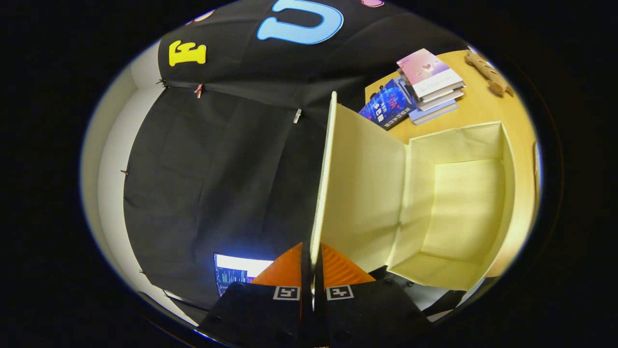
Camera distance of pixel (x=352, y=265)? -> 9.5 cm
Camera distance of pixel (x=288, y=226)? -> 84.6 cm
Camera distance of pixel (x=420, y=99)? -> 31.3 cm
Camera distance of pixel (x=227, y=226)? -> 70.8 cm
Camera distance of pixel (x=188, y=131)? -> 65.5 cm
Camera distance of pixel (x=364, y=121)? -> 19.8 cm
